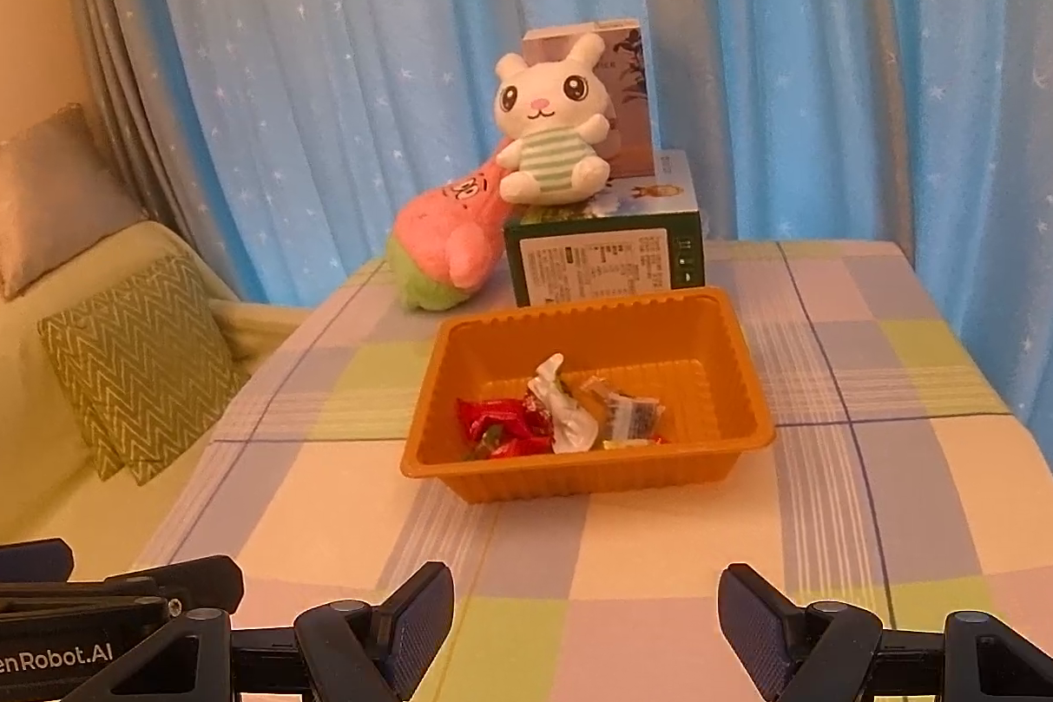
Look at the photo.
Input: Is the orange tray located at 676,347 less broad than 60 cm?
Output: Yes.
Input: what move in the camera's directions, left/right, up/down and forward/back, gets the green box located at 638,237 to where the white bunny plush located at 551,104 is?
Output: Left: 8.8 cm; up: 13.7 cm; back: 3.2 cm.
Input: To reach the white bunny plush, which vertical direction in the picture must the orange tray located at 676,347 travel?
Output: Up.
